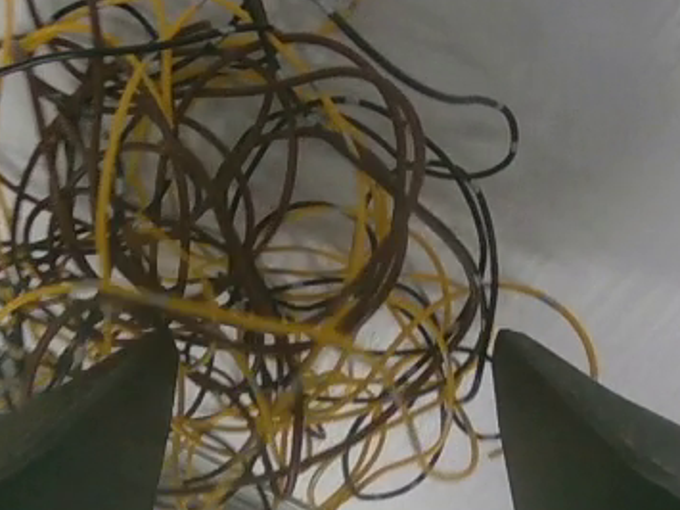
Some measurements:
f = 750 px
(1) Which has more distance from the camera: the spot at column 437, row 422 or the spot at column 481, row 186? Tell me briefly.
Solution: The more distant is the spot at column 437, row 422.
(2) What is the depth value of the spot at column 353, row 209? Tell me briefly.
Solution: The depth is 17.6 centimetres.
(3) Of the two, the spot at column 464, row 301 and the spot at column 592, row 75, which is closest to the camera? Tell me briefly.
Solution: I'd say the spot at column 592, row 75.
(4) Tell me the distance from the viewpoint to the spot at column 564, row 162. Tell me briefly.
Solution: 16.4 centimetres.
